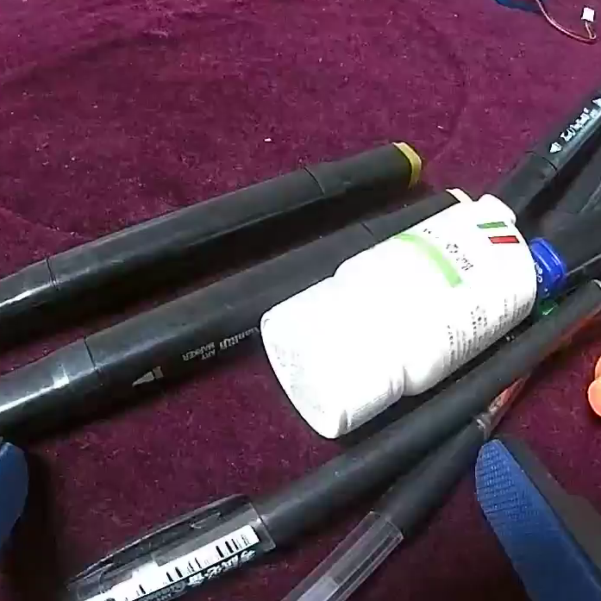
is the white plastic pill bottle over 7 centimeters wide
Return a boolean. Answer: false
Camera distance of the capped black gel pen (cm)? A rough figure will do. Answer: about 9 centimeters
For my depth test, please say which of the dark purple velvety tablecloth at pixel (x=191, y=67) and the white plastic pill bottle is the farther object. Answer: the dark purple velvety tablecloth
